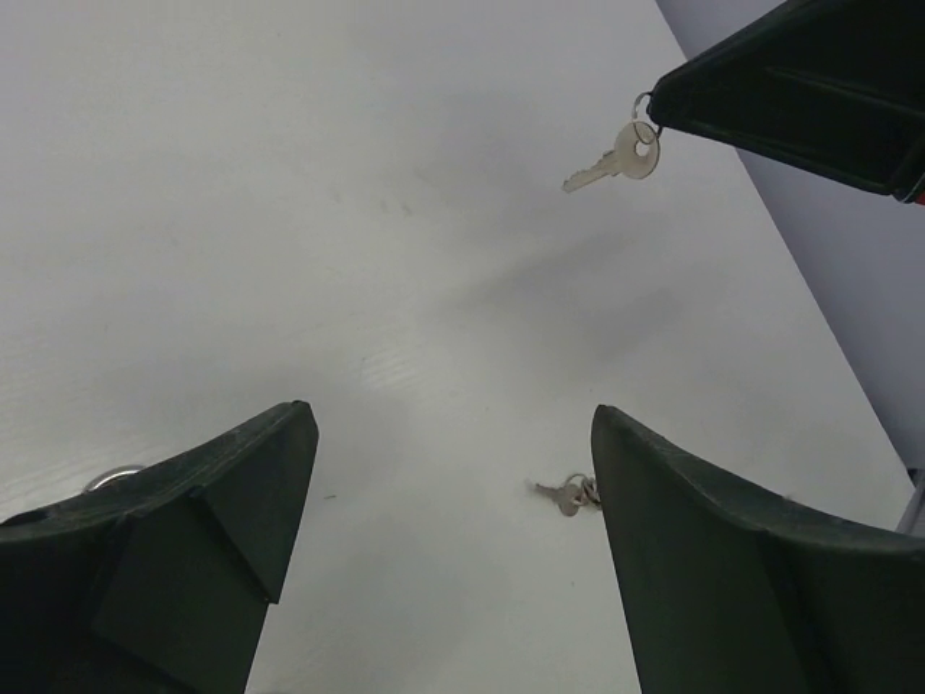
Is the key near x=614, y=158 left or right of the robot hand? right
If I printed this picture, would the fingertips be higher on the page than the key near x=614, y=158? no
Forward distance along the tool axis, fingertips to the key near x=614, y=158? ~10.7 cm
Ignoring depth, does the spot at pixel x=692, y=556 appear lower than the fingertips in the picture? yes
